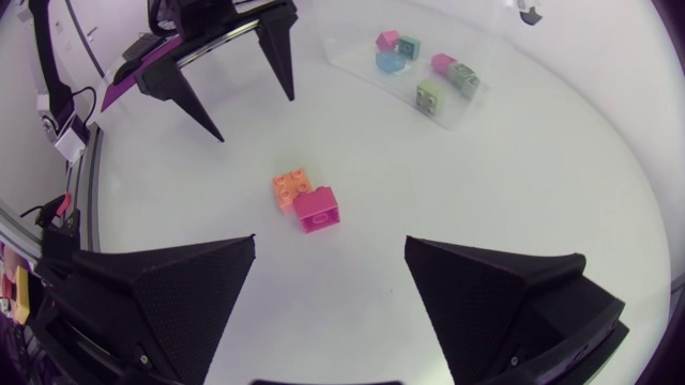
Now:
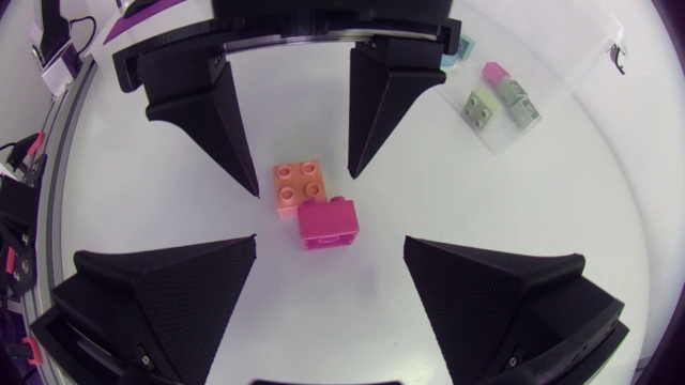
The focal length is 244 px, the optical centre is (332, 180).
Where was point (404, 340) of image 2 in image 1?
[398, 289]
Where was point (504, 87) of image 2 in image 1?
[452, 72]
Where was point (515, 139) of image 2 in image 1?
[470, 114]
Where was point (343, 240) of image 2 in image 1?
[331, 217]
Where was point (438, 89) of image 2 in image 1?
[393, 91]
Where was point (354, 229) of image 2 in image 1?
[335, 204]
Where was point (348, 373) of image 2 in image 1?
[357, 325]
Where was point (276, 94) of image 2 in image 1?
[263, 126]
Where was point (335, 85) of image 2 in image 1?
[308, 109]
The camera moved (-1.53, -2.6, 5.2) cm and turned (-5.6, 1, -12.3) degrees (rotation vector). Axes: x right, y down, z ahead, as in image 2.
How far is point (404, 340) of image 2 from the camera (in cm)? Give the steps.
Same point in image 1: (398, 289)
Lens distortion: too large to triangulate
Depth by eye ≈ 12.5 cm
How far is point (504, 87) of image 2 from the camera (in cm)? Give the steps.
Same point in image 1: (452, 72)
Lens distortion: too large to triangulate
Depth by eye ≈ 23.2 cm
